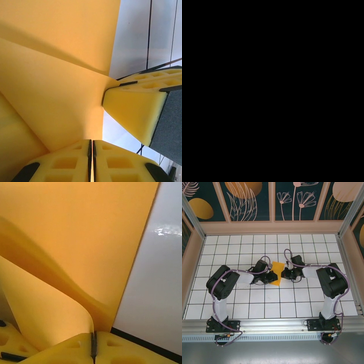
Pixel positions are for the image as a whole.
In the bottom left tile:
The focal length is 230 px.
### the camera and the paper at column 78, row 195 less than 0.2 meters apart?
yes

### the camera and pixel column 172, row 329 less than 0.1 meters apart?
yes

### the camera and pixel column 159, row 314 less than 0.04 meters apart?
no

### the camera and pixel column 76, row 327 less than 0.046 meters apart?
no

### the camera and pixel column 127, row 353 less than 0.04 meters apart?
no

